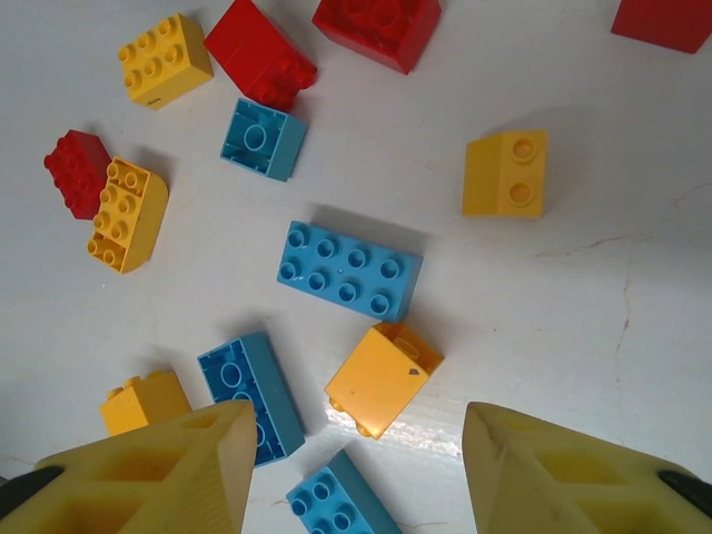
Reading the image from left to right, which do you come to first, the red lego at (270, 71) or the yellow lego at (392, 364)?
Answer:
the red lego
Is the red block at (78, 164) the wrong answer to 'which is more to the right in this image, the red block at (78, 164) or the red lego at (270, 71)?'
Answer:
yes
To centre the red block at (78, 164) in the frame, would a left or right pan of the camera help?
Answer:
left
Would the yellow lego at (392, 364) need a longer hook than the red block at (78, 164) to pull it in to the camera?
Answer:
no
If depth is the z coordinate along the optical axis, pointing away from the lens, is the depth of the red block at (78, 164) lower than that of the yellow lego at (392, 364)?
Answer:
no
